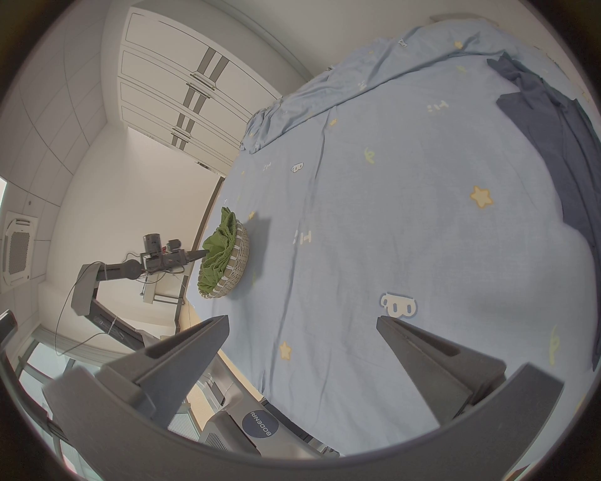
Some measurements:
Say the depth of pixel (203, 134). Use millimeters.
1396 mm
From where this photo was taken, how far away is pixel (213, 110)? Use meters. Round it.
1.09 m
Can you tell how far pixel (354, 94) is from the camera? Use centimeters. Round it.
41 cm
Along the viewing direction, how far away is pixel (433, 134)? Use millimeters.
217 mm
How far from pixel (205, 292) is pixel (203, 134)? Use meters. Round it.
1.77 m
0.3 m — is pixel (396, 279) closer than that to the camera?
yep
